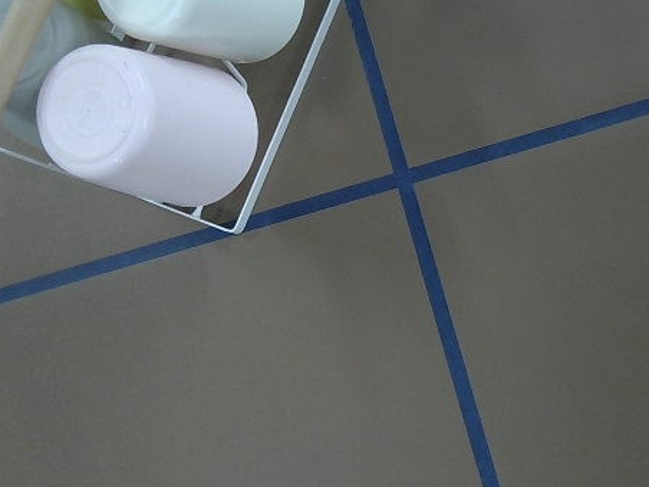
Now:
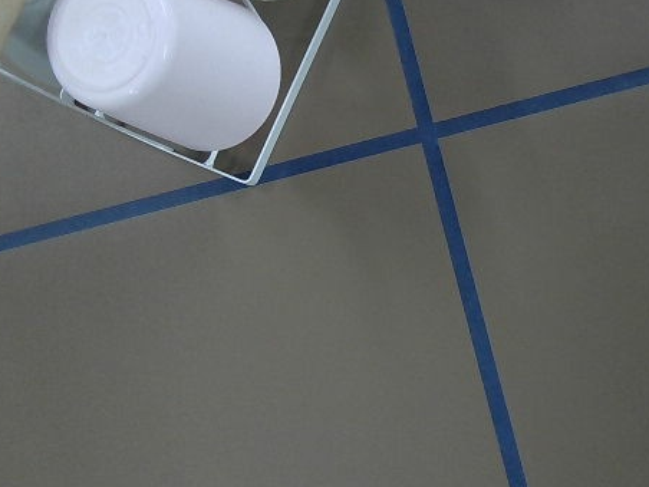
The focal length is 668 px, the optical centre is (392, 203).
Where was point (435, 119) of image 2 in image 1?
[410, 165]
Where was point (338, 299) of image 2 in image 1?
[322, 340]
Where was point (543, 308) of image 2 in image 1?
[518, 343]
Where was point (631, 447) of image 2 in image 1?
[607, 476]
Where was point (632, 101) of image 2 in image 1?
[596, 142]
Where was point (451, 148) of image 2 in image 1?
[426, 192]
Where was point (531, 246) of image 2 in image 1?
[505, 283]
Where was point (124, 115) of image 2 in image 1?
[111, 182]
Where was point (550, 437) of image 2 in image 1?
[530, 468]
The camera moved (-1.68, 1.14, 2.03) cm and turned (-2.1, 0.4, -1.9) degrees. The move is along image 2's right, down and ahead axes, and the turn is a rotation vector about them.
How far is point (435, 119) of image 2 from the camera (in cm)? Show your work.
In image 1: (410, 165)
Lens distortion: small
Without the rotation = (410, 165) rotated by (2.1, -0.4, 1.9) degrees = (407, 141)
Shift in x = 407 - 435 = -28 px
Pixels from centre = 407 - 392 = 15 px
Depth = (focal length * move right - pixels from centre * move ahead) / shift = (668 * (-1.68) - 15 * 2.03) / (-28) = (-1122.24 - 30.45) / (-28) = -1152.69 / (-28) = 41.2 cm
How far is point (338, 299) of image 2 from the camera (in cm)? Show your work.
In image 1: (322, 340)
Lens distortion: small
Without the rotation = (322, 340) rotated by (2.1, -0.4, 1.9) degrees = (314, 312)
Shift in x = 314 - 338 = -24 px
Pixels from centre = 314 - 392 = -78 px
Depth = (focal length * move right - pixels from centre * move ahead) / shift = (668 * (-1.68) - (-78) * 2.03) / (-24) = (-1122.24 - (-158.34)) / (-24) = -963.9 / (-24) = 40.2 cm
